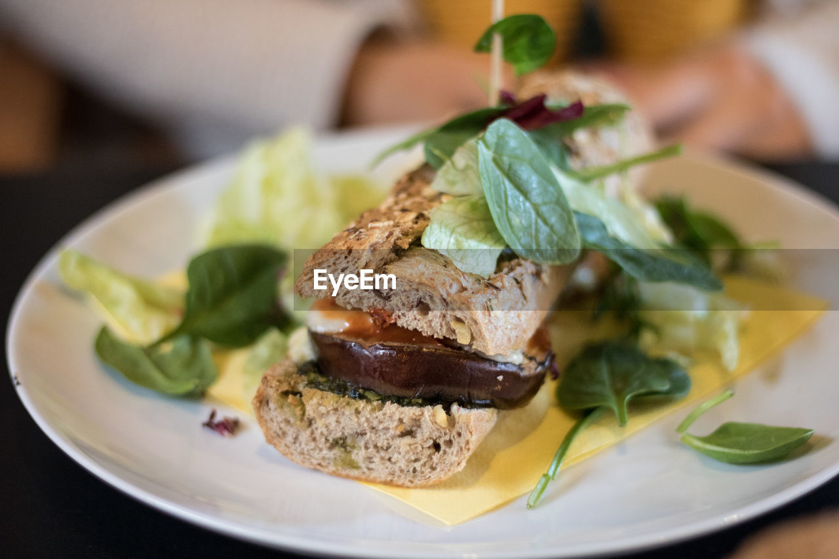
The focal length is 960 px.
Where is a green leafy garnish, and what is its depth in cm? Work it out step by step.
Position in the image: (609, 391)
Edge pixels: (527, 502), (659, 358)
Size in pixels = √((659 − 527)² + (502 − 358)²) = 195 px
Physical size ≈ 6.3 cm
Depth = focal length × physical size ÷ size in pixels = 960 × 6.3 ÷ 195 = 31.0 cm
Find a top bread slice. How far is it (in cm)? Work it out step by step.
Position in the image: (433, 278)
Edge pixels: (332, 240), (541, 318)
Size in pixels = √((541 − 332)² + (318 − 240)²) = 223 px
Physical size ≈ 6.5 cm
Depth = focal length × physical size ÷ size in pixels = 960 × 6.5 ÷ 223 = 28.0 cm
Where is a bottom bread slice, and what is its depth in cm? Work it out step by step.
Position in the image: (366, 432)
Edge pixels: (253, 409), (473, 451)
Size in pixels = √((473 − 253)² + (451 − 409)²) = 224 px
Physical size ≈ 6.6 cm
Depth = focal length × physical size ÷ size in pixels = 960 × 6.6 ÷ 224 = 28.3 cm
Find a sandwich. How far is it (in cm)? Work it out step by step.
Position in the image: (413, 343)
Edge pixels: (306, 463), (615, 94)
Size in pixels = √((615 − 306)² + (463 − 94)²) = 481 px
Physical size ≈ 14.3 cm
Depth = focal length × physical size ÷ size in pixels = 960 × 14.3 ÷ 481 = 28.5 cm
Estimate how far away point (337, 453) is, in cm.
28.5
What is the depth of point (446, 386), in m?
0.284
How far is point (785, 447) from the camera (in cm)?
26.9
